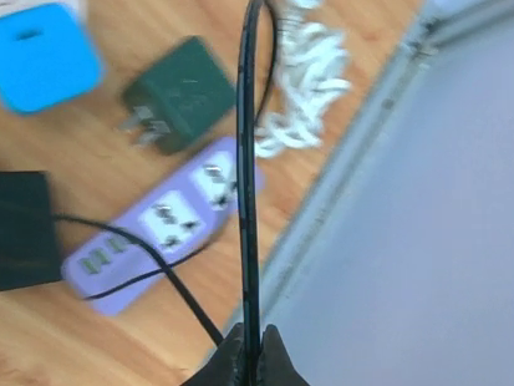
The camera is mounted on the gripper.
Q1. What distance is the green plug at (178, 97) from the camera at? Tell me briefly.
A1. Depth: 35.7cm.

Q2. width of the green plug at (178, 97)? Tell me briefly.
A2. Approximately 6.9cm.

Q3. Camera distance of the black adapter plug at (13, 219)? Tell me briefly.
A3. Roughly 32.7cm.

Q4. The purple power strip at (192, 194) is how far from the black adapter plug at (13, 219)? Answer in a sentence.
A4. I get 12.0cm.

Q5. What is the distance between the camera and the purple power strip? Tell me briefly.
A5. Somewhere near 38.8cm.

